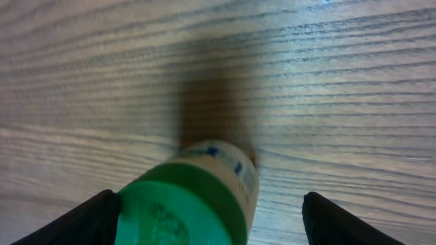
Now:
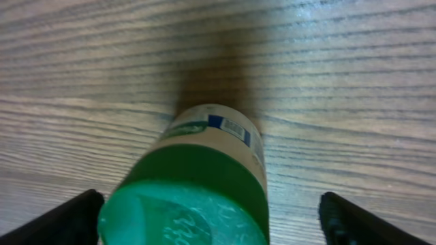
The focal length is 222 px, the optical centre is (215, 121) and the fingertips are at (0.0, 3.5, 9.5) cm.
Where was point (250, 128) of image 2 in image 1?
[243, 160]
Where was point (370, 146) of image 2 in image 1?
[350, 177]
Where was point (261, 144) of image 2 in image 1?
[253, 174]
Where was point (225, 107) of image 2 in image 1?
[223, 142]
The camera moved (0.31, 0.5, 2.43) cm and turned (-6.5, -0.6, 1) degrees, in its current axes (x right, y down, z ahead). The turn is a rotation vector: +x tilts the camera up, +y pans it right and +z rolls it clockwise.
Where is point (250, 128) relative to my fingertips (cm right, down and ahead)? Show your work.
In image 1: (243, 160)
Lens distortion: small
Corrected for the turn = (243, 160) rotated by (6.5, 0.6, -1) degrees = (245, 134)
Disparity in y = 134 - 128 = 6 px, too small to triangulate
Estimated depth: about 13.0 cm
Right of the camera = (x - centre x) * depth / focal length = (250 - 215) * 13.0 / 222 = 2.0 cm
Down from the camera = (y - centre y) * depth / focal length = (128 - 121) * 13.0 / 222 = 0.4 cm
Offset = (right, down, depth) - fingertips = (2.0, 0.4, 13.0) - (0.0, 3.5, 9.5) = (2.0, -3.1, 3.5) cm
Between the fingers? no
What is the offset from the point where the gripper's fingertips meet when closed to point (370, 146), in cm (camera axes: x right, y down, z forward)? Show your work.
In image 1: (350, 177)
Lens distortion: small
Corrected for the turn = (350, 177) rotated by (6.5, 0.6, -1) degrees = (351, 149)
Disparity in x = 351 - 370 = -19 px
Pixels from centre = 351 - 215 = 136 px
Depth = (focal length * move right - pixels from centre * move ahead) / disparity = (222 * 0.31 - 136 * 2.43) / (-19) = (68.82 - 330.48) / (-19) = -261.66 / (-19) = 13.8 cm
Right of the camera = (x - centre x) * depth / focal length = (370 - 215) * 13.8 / 222 = 9.6 cm
Down from the camera = (y - centre y) * depth / focal length = (146 - 121) * 13.8 / 222 = 1.6 cm
Offset = (right, down, depth) - fingertips = (9.6, 1.6, 13.8) - (0.0, 3.5, 9.5) = (9.6, -1.9, 4.3) cm
Between the fingers? no
